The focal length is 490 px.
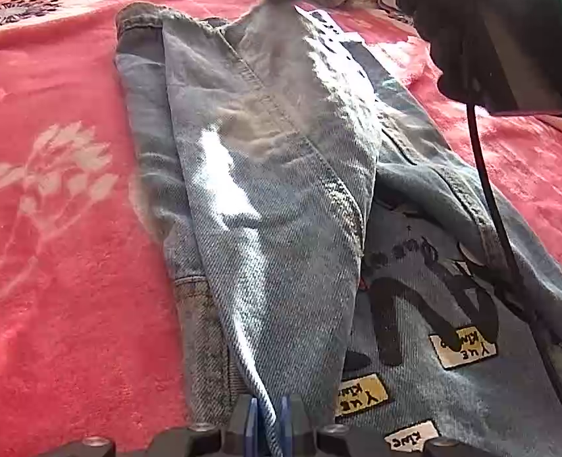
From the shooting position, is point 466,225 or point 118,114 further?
point 118,114

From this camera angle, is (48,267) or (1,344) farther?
(48,267)

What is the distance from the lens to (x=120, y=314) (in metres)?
0.178

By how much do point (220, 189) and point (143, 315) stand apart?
65 mm

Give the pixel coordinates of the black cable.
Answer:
(501, 237)

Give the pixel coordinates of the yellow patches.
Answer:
[464,352]

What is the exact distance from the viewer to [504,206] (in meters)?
0.282

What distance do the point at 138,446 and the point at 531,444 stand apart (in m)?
0.161

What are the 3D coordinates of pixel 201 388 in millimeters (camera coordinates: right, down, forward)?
(-26, 52, 152)

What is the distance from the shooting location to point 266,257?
18.3cm

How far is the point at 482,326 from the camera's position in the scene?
8.32 inches

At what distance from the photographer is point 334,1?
0.627m

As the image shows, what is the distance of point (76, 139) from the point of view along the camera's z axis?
0.252 metres

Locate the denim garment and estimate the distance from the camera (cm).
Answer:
(336, 237), 18.7 cm

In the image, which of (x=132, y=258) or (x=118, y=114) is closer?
(x=132, y=258)

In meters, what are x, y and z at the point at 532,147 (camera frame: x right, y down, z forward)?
(0.240, -0.084, 0.427)

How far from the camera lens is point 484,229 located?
0.787 ft

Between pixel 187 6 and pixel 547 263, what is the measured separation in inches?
16.30

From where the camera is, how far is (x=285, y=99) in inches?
10.88

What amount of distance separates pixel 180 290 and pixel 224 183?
0.187 feet
